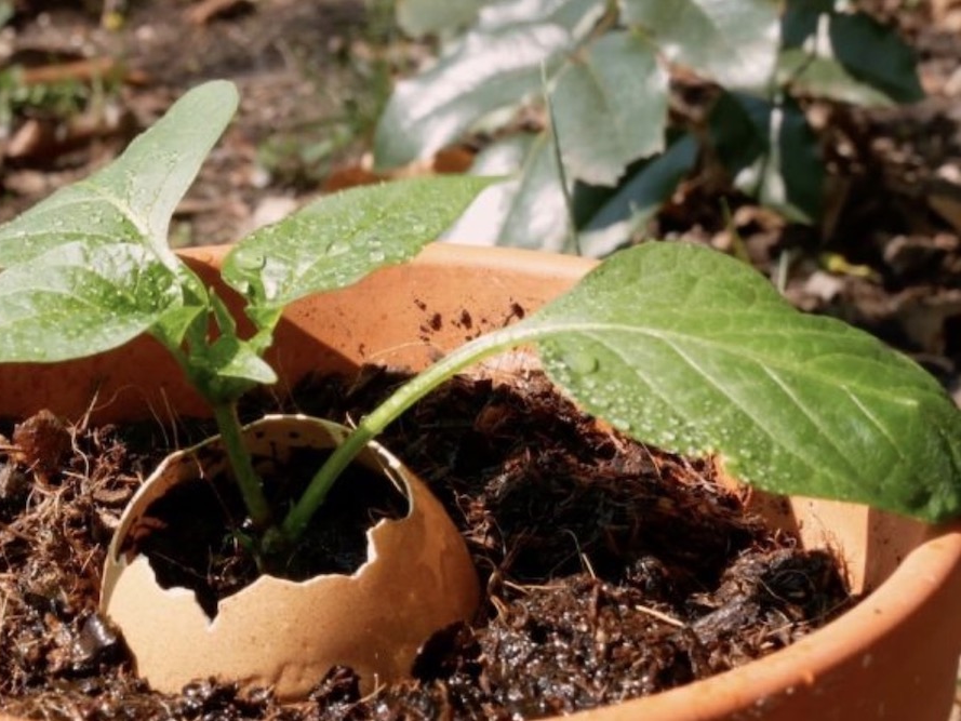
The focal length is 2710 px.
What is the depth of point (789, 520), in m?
0.366
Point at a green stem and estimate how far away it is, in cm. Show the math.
Pixel: (388, 417)
Endpoints: (263, 537), (531, 319)
Size in pixels = sqrt((531 - 263)^2 + (537 - 319)^2) = 345 px
Real size: about 4.2 cm
Distance = focal length * real size / size in pixels = 2710 * 4.2 / 345 = 33.0 cm
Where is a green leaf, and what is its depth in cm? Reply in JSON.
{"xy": [42, 316], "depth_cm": 32.0}
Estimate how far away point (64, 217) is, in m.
0.358
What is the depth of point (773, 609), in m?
0.340
